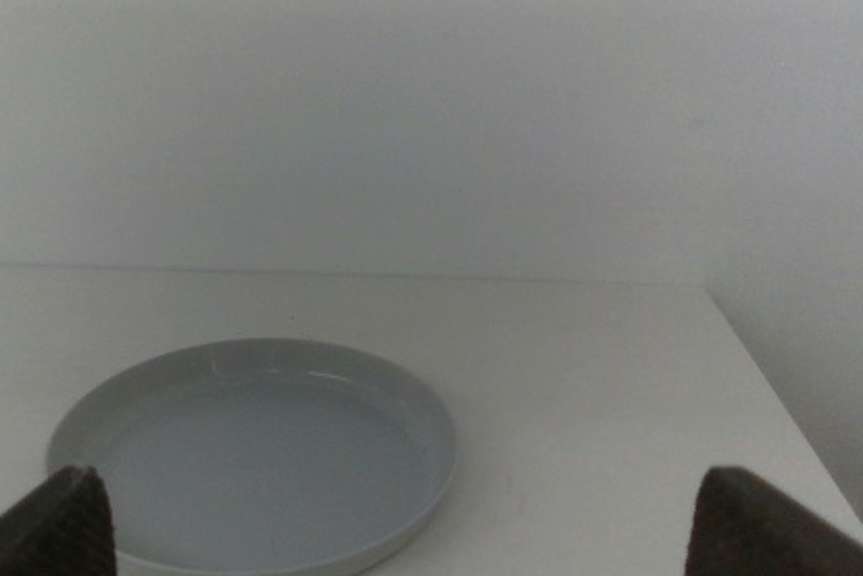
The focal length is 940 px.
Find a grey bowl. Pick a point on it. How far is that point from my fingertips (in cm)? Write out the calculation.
Where the fingertips would meet: pixel (396, 547), depth ≈ 11.9 cm
Grey bowl: pixel (265, 445), depth ≈ 46.1 cm
Forward = object depth - fingertip depth = 46.1 - 11.9 = 34.2 cm
Right of the fingertips ≈ -4.3 cm
Down from the fingertips ≈ 4.3 cm
Total distance = sqrt(forward^2 + right^2 + down^2) = sqrt(34.2^2 + (-4.3)^2 + 4.3^2) = 34.7 cm
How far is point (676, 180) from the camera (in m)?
0.618
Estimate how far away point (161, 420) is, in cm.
47.9
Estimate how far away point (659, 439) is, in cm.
47.6
